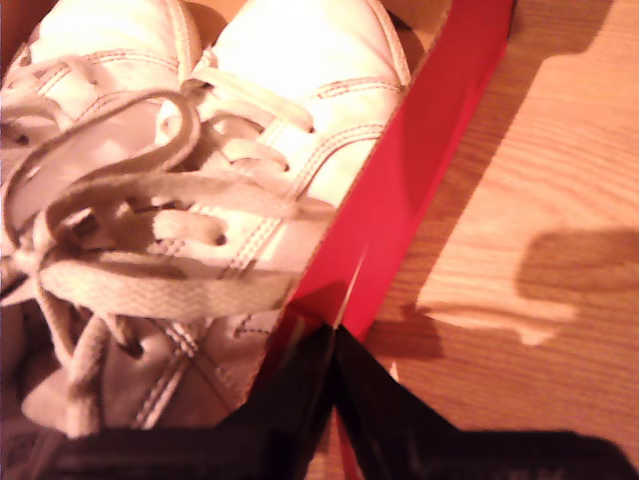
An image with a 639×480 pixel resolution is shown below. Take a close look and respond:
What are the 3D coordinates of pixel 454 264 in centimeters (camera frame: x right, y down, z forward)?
(5.9, 1.1, 20.7)

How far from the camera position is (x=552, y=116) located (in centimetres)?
21.3

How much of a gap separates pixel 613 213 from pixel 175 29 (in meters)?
0.222

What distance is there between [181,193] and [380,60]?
94 mm

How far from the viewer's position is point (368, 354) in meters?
0.109

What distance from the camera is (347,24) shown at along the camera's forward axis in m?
0.184

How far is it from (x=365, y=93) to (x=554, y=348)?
0.129 metres

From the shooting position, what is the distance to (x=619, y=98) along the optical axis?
8.21 inches

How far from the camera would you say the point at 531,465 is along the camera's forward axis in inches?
2.06

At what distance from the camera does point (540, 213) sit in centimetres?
20.4

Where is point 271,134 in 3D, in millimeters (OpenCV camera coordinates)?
(-22, -43, 184)

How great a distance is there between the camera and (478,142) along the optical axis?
219 mm

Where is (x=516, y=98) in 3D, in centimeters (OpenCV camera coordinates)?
(9.2, -6.8, 22.0)

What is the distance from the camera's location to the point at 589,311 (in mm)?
189

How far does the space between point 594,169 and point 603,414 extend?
103mm

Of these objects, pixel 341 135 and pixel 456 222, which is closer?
pixel 341 135

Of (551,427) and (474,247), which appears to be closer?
(551,427)

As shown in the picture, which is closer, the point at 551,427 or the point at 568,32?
the point at 551,427

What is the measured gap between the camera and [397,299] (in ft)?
0.684

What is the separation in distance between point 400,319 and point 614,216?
0.102 m
